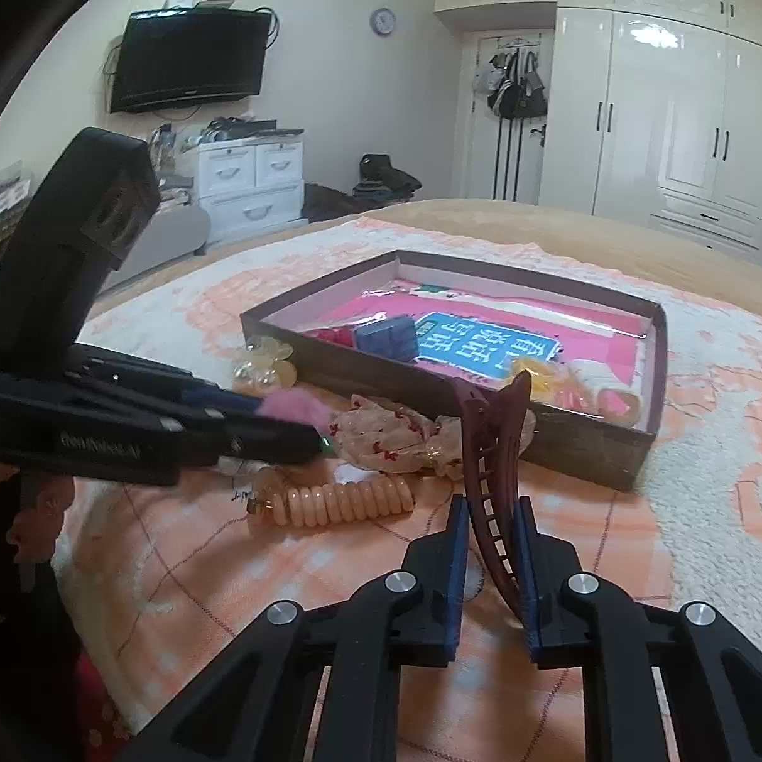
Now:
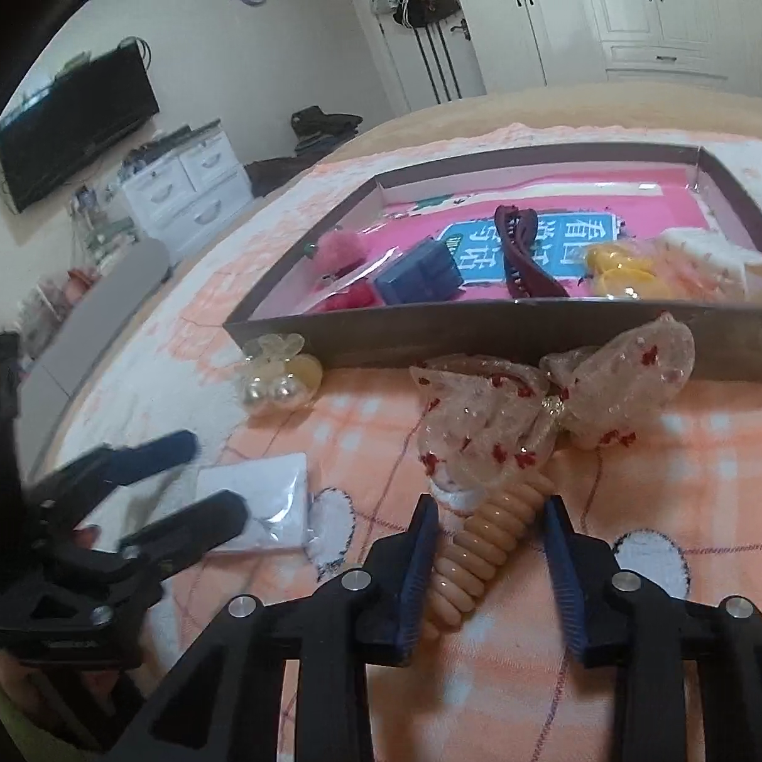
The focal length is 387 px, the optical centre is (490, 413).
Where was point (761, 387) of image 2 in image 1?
[603, 489]
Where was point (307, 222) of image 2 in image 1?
[333, 265]
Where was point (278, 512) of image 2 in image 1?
hidden
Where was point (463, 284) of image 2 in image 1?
[418, 357]
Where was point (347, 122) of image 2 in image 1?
[407, 183]
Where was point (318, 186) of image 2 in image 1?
[355, 236]
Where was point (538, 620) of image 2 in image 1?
[361, 569]
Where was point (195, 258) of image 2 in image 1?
[231, 248]
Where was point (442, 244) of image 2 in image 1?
[416, 322]
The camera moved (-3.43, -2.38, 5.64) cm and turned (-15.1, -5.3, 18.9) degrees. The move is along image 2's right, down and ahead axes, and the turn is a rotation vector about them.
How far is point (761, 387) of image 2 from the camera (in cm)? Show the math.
In image 1: (603, 489)
Lens distortion: too large to triangulate
Estimated depth ~ 12.7 cm
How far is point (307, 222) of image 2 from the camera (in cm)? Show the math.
In image 1: (333, 265)
Lens distortion: too large to triangulate
Estimated depth ~ 38.3 cm
